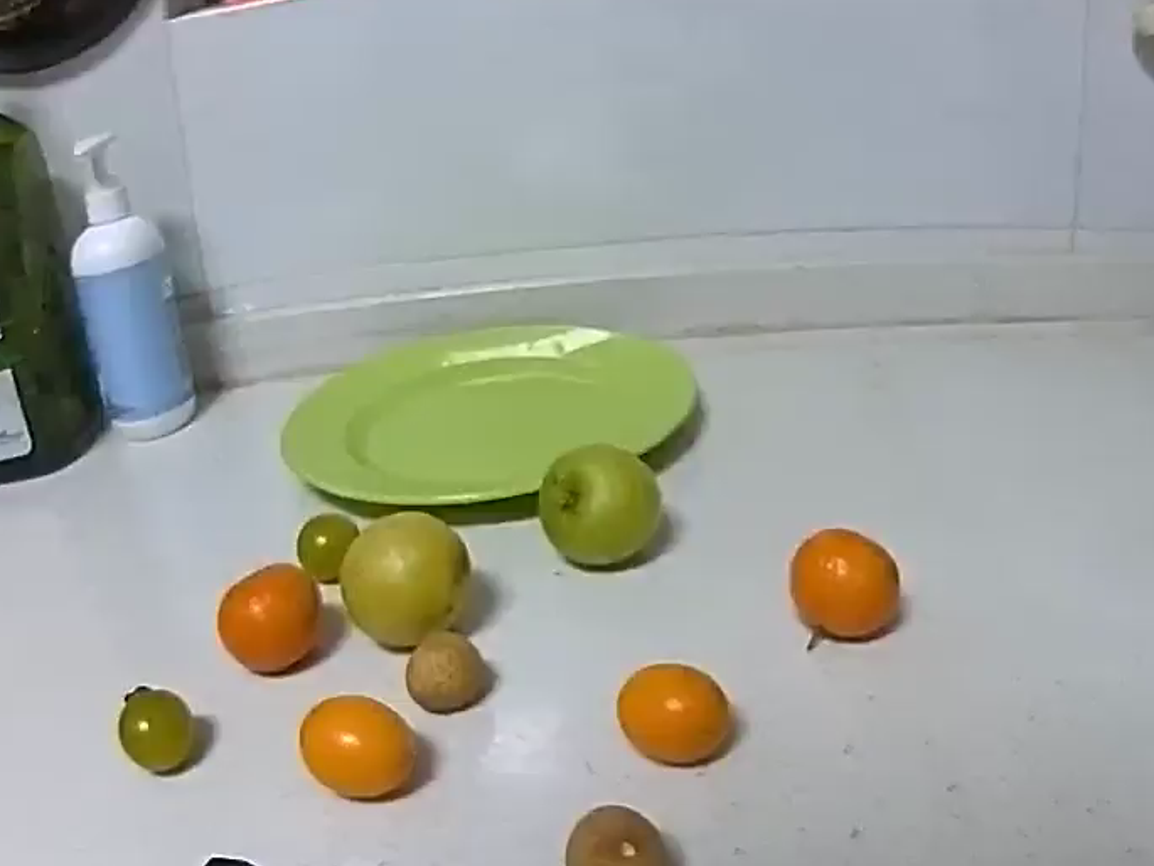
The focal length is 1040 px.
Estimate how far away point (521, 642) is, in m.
0.383
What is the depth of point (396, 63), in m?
0.553
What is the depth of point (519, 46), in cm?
55.9
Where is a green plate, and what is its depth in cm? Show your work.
Location: (462, 420)
Edges: (282, 445), (694, 386)
Span in the image = √((694 - 282)² + (445 - 386)²) = 416 px
Real span ≈ 21.7 cm
Depth = focal length × real span / span in the image = 1040 × 21.7 / 416 = 54.2 cm
